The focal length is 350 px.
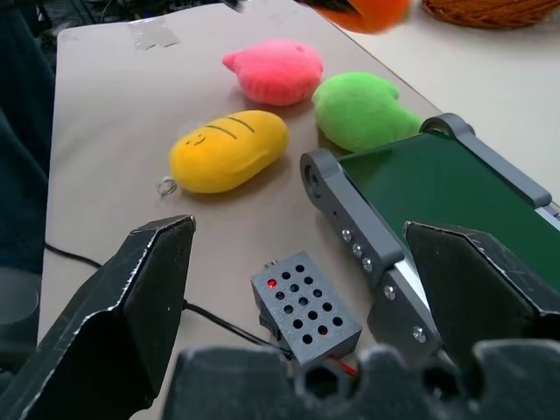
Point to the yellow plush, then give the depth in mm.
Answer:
(229,150), 267 mm

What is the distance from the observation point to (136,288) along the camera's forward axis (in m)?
0.062

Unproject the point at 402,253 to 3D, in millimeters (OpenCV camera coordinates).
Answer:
(66, 23, 176)

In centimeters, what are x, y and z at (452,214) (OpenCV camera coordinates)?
(10.1, 0.4, 19.4)

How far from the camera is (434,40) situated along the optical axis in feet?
1.617

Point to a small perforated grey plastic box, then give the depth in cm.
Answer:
(307, 308), 19.6 cm

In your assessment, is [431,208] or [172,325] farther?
[431,208]

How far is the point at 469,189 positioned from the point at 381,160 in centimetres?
5.5

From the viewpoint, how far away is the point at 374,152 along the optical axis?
0.232 m

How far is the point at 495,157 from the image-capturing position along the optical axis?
222mm

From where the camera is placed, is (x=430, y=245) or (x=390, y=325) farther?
(x=390, y=325)

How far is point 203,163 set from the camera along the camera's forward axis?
0.864ft

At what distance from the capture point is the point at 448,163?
0.224 metres

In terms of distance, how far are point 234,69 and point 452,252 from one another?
0.330 m

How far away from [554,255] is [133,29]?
60.1 cm

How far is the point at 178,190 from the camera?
29.8 cm

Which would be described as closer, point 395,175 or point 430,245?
point 430,245

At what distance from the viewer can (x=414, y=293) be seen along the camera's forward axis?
0.537ft

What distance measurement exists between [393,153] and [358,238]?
77 mm
